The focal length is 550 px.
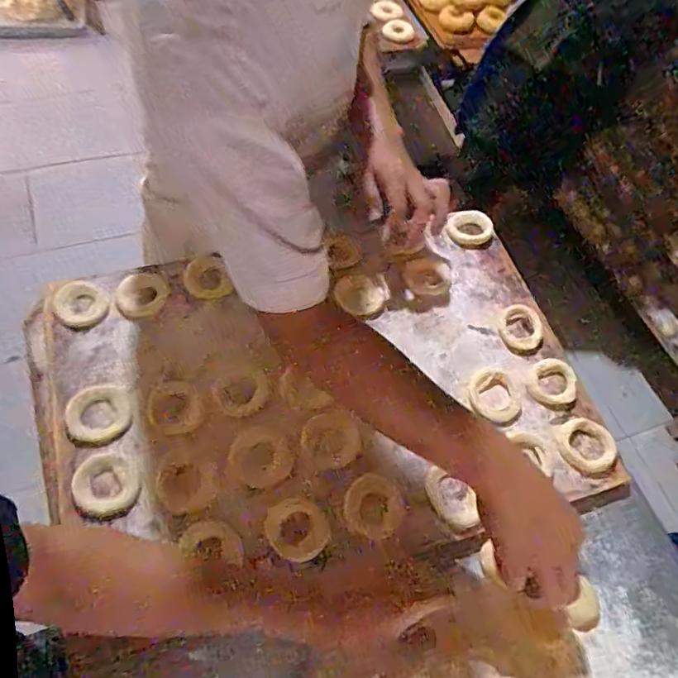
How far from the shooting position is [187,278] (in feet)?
2.259

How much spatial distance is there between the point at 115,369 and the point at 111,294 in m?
0.102

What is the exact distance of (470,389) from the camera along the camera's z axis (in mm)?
672

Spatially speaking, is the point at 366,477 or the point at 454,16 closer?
the point at 366,477

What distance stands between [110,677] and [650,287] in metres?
1.691

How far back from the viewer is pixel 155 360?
0.635m

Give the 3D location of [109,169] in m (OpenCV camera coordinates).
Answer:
(-0.848, -0.628, 2.023)

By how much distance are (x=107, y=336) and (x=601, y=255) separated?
4.939 feet

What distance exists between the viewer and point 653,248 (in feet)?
5.257

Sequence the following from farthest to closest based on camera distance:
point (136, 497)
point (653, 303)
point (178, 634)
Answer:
point (653, 303), point (136, 497), point (178, 634)

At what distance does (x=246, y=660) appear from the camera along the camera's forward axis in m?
0.512

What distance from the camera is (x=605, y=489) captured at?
62.5 cm

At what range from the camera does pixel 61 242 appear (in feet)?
6.229

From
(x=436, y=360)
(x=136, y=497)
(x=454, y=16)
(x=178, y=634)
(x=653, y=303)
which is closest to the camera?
(x=178, y=634)

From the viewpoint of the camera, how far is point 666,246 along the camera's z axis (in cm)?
158.4

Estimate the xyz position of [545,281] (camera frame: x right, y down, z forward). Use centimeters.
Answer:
(66.7, -18.6, 177.0)

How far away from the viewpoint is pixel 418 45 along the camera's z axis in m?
1.401

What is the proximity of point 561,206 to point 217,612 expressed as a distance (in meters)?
1.513

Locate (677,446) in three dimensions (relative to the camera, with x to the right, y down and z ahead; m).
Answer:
(1.046, 0.333, 1.691)

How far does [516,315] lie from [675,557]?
1.093ft

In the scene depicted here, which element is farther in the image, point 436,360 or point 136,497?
point 436,360

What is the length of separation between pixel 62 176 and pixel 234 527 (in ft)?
6.220
